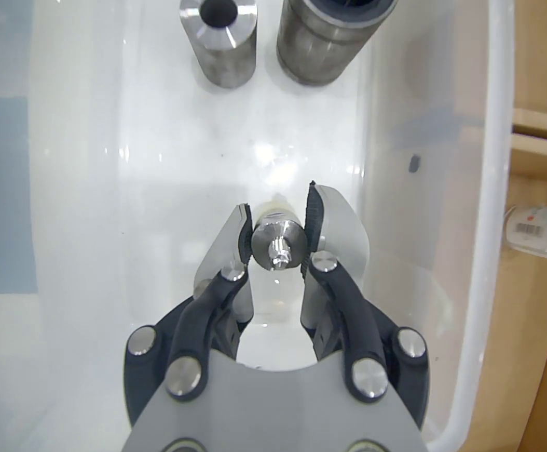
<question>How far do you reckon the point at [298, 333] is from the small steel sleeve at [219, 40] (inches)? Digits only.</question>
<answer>8</answer>
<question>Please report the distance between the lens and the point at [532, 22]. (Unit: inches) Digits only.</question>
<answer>6</answer>
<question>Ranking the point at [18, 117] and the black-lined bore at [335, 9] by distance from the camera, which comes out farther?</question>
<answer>point at [18, 117]</answer>
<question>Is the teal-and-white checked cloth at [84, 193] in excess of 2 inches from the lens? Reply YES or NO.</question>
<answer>Teal-and-white checked cloth not visible</answer>
